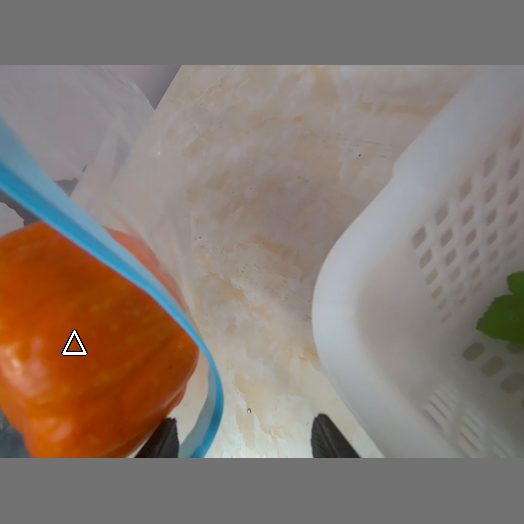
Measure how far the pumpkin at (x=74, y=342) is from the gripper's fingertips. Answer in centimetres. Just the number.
6.2
